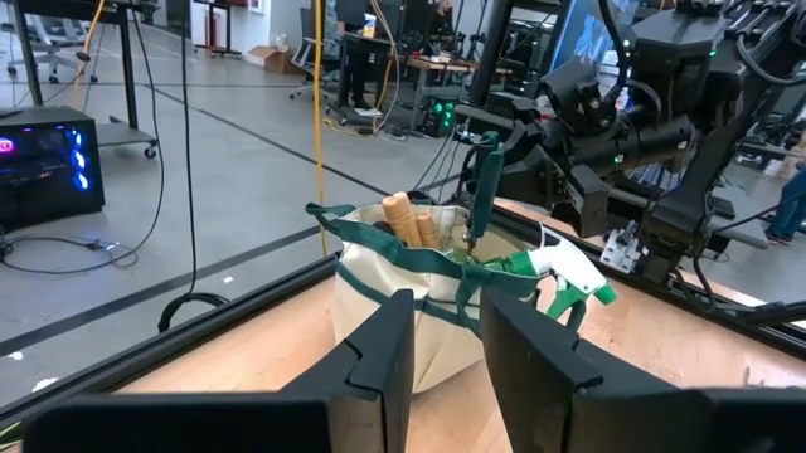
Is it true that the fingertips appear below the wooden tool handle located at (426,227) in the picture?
yes

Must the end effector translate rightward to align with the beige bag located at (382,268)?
no

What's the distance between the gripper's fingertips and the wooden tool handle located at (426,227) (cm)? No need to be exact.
28

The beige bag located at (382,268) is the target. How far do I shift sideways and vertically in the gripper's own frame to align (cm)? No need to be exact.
left 3, down 9

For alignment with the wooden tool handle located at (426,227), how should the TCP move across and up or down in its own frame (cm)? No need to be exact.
right 1, down 8

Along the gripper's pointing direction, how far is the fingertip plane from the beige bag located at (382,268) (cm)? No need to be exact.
20

